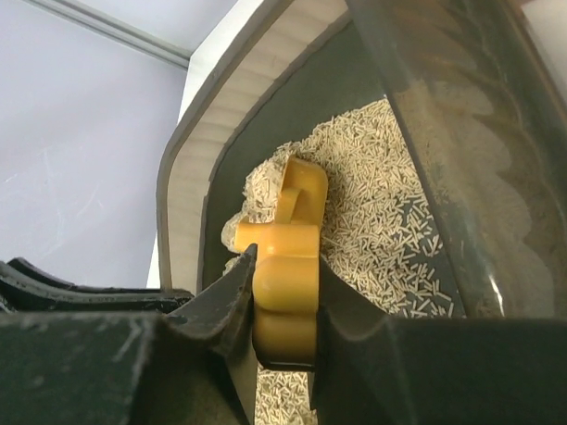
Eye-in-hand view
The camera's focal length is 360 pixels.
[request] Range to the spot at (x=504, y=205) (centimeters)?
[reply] Roughly 8.4 cm from the viewpoint.
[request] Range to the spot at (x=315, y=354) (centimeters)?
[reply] Roughly 9.1 cm from the viewpoint.
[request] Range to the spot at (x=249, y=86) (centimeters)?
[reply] Roughly 20.5 cm from the viewpoint.
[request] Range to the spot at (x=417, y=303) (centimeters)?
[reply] Roughly 18.1 cm from the viewpoint.
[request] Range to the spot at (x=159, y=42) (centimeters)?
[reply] Roughly 74.0 cm from the viewpoint.
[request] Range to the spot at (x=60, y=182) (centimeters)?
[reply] Roughly 64.6 cm from the viewpoint.
